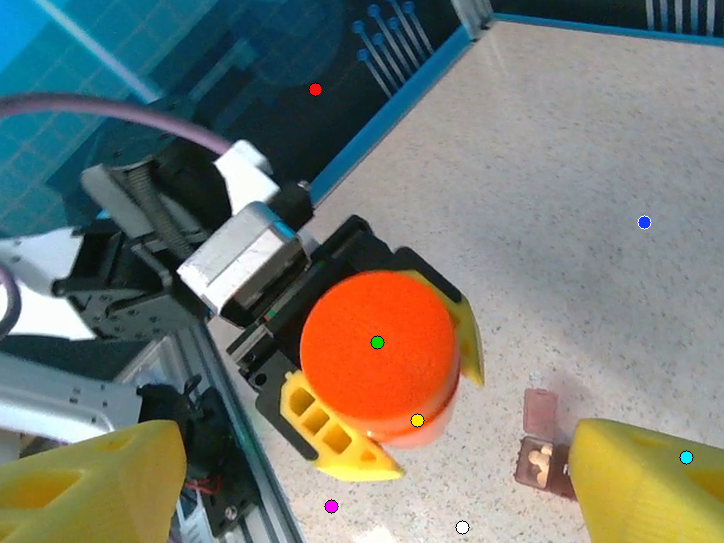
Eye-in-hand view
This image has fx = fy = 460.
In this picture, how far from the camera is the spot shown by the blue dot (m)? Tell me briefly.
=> It's roughly 0.452 meters from the lens.
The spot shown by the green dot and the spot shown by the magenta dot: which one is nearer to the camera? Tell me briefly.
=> the spot shown by the green dot
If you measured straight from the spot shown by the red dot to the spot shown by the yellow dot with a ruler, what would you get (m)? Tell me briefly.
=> Roughly 0.710 meters.
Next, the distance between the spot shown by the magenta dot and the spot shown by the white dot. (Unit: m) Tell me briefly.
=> About 0.143 meters apart.
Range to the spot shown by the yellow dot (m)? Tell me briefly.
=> Somewhere near 0.142 meters.
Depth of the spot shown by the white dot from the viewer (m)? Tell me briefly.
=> The camera is 0.399 meters from the spot shown by the white dot.
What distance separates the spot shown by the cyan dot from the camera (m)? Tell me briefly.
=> Roughly 0.071 meters from the viewpoint.
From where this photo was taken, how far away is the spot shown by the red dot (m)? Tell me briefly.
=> 0.756 meters, roughly.
